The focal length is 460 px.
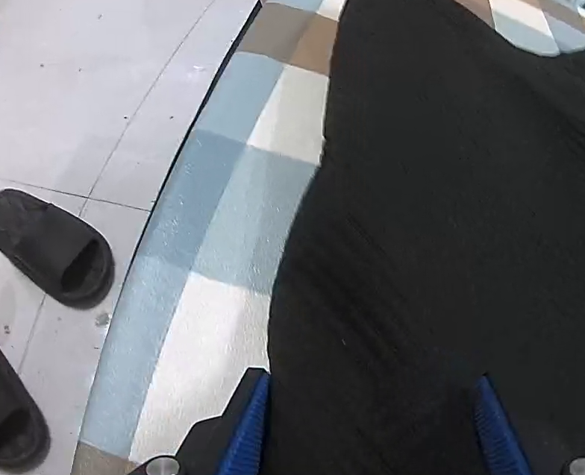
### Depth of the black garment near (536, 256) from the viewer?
Around 165 millimetres.

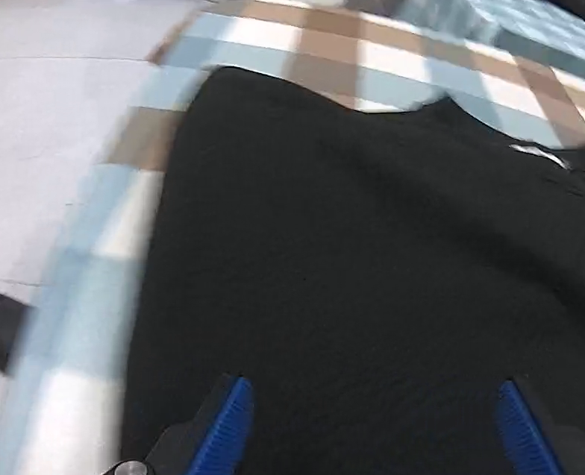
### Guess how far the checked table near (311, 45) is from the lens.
Roughly 431 millimetres from the viewpoint.

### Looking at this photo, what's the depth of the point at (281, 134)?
The depth is 289 millimetres.

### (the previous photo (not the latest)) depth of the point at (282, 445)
Estimated at 110 millimetres.

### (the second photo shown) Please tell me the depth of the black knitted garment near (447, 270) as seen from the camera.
Roughly 241 millimetres from the viewpoint.

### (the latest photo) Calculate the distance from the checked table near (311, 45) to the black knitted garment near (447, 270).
Roughly 290 millimetres.

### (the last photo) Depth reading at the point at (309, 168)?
That's 273 millimetres.

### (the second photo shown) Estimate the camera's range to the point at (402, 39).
It's roughly 492 millimetres from the lens.

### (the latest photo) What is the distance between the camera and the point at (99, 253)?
The point at (99, 253) sits about 223 millimetres away.

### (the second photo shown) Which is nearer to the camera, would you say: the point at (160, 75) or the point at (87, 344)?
the point at (87, 344)

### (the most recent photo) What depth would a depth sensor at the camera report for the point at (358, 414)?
177 millimetres, roughly.

